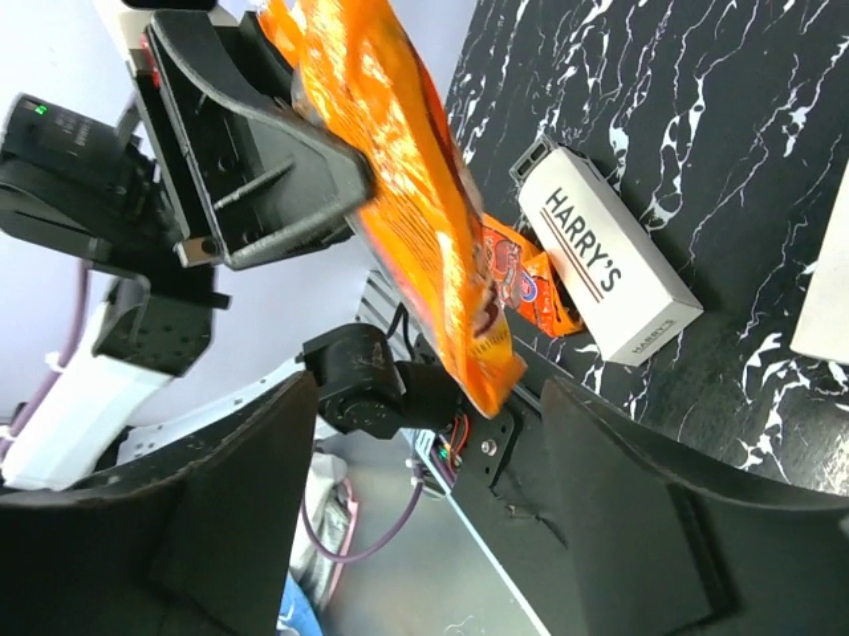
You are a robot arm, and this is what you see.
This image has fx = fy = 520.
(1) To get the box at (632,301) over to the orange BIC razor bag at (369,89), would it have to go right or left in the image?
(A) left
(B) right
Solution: A
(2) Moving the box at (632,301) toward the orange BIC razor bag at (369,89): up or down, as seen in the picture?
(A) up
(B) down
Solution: A
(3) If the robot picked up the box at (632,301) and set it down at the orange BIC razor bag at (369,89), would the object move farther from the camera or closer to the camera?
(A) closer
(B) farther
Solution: A
